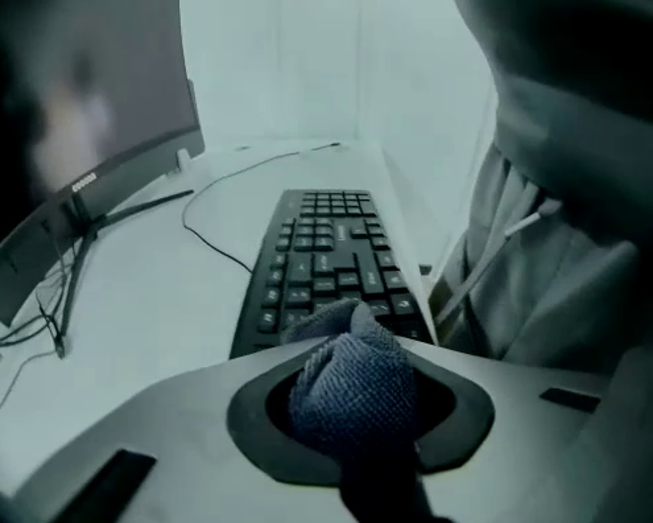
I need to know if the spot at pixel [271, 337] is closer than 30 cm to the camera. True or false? True.
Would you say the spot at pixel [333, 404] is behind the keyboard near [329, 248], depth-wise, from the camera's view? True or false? False.
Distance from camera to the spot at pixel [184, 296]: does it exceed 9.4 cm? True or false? True.
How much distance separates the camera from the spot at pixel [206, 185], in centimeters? 38.4 cm.
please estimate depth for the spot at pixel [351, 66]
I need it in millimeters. 483 mm.
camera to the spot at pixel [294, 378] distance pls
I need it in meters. 0.079 m.
